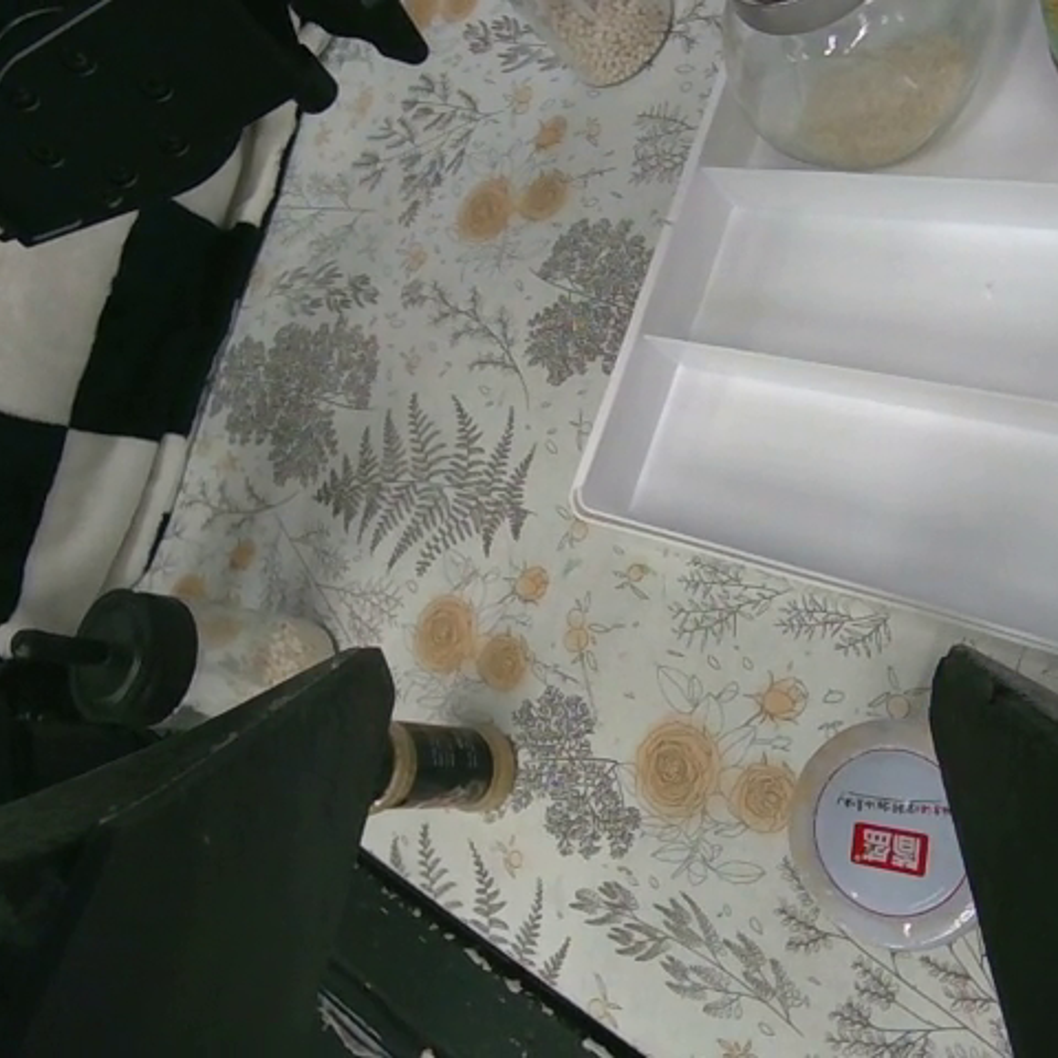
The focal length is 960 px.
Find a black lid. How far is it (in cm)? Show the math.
Pixel: (128, 688)
Edges: (123, 723), (146, 593)
Apparent size = √((146 − 123)² + (723 − 593)²) = 132 px
Actual size ≈ 5.8 cm
Depth = focal length × actual size ÷ apparent size = 960 × 5.8 ÷ 132 = 42.2 cm
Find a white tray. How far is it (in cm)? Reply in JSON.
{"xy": [1006, 364], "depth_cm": 36.7}
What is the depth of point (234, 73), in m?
0.194
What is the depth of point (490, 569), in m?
0.473
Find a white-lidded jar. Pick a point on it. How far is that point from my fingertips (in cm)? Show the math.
Where the fingertips would meet: at (656, 658), depth ≈ 14.9 cm
White-lidded jar: at (876, 849), depth ≈ 25.8 cm
Ahead = object depth − fingertip depth = 25.8 − 14.9 = 10.9 cm
Right of the fingertips ≈ 5.9 cm
Down from the fingertips ≈ 6.6 cm
Distance = √(ahead² + right² + down²) = √(10.9² + 5.9² + 6.6²) = 14.0 cm
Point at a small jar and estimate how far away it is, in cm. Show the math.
Pixel: (849, 71)
Edges: (728, 84), (973, 84)
Apparent size = 973 − 728 = 245 px
Actual size ≈ 9.5 cm
Depth = focal length × actual size ÷ apparent size = 960 × 9.5 ÷ 245 = 37.2 cm
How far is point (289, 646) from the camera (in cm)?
49.5
